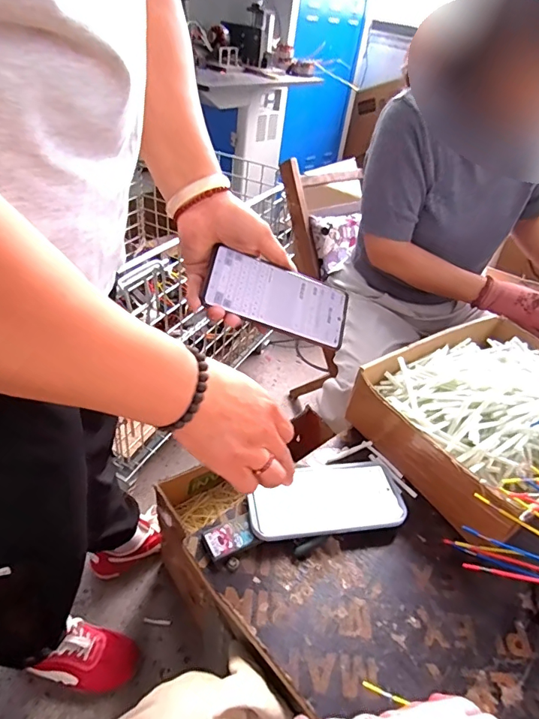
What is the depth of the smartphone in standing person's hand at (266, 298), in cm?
49.9
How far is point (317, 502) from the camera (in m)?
0.497
